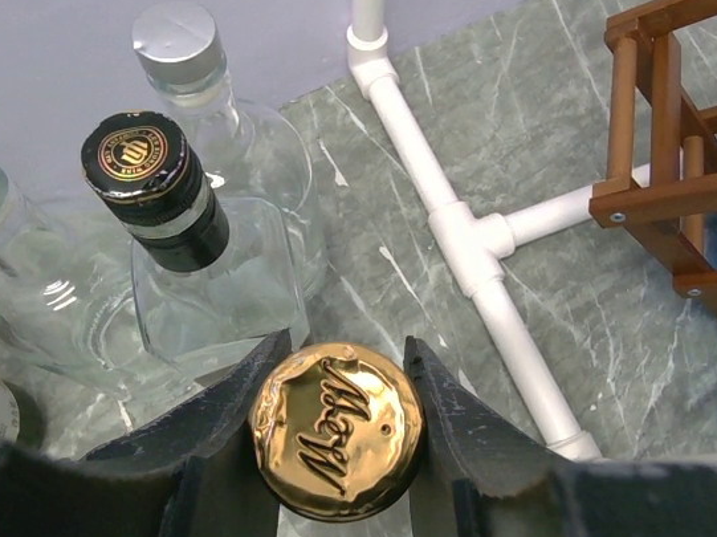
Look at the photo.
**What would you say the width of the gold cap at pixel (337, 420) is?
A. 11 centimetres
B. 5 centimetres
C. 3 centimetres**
C

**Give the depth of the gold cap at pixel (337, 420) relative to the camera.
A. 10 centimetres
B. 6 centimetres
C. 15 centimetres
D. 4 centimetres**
A

